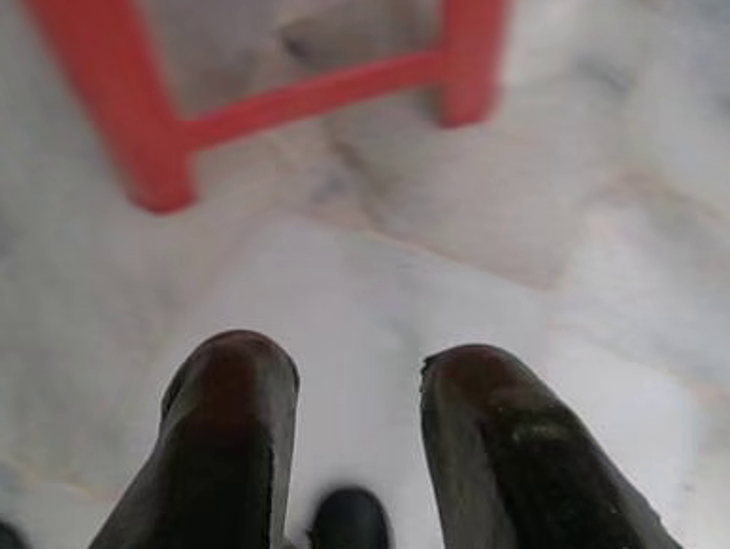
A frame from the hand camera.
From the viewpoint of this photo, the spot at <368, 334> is 66.0 cm away.
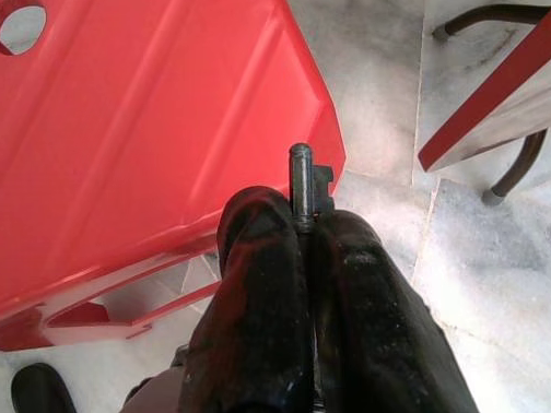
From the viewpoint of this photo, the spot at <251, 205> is 8.8 cm away.
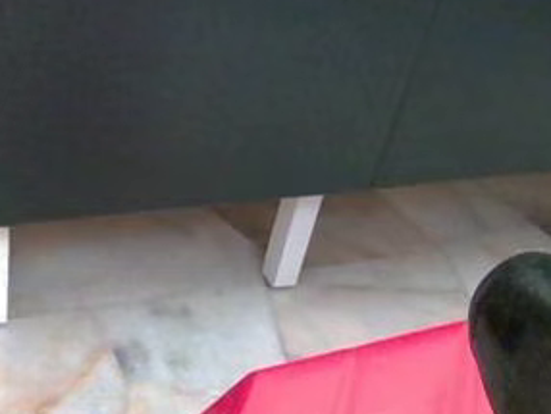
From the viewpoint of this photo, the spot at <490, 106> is 96.0 cm away.
